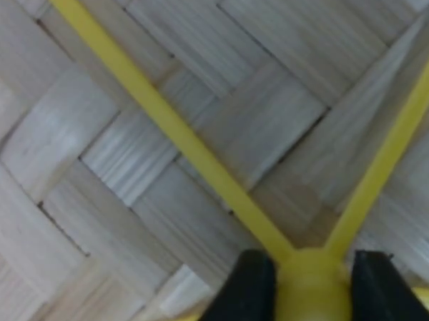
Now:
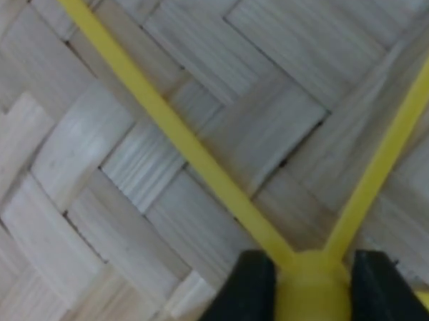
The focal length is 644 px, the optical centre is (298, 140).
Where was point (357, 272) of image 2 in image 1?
on the gripper
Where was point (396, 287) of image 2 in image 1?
on the gripper
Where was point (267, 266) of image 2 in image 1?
on the gripper
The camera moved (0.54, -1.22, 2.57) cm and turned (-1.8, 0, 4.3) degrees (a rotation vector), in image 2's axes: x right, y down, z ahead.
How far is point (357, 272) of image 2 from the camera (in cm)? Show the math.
Same point in image 1: it moves with the camera, so can't triangulate
Estimated depth: about 10.8 cm
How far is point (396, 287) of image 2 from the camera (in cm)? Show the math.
Same point in image 1: it moves with the camera, so can't triangulate
Estimated depth: about 9.9 cm
